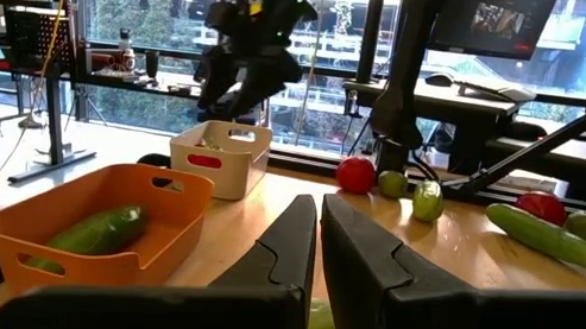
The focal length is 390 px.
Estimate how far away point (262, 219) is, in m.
0.564
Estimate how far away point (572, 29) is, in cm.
271.6
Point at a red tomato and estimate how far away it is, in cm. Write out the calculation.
Pixel: (354, 175)
Edges: (336, 175), (375, 175)
Size in the image = 375 − 336 = 39 px
Physical size ≈ 6.9 cm
Distance from the camera = focal length × physical size / size in the image = 390 × 6.9 / 39 = 69.0 cm
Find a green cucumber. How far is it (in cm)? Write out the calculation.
Pixel: (542, 235)
Edges: (539, 251), (552, 223)
Size in the image = √((552 − 539)² + (251 − 223)²) = 31 px
Physical size ≈ 4.3 cm
Distance from the camera = focal length × physical size / size in the image = 390 × 4.3 / 31 = 54.1 cm
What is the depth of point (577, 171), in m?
0.736
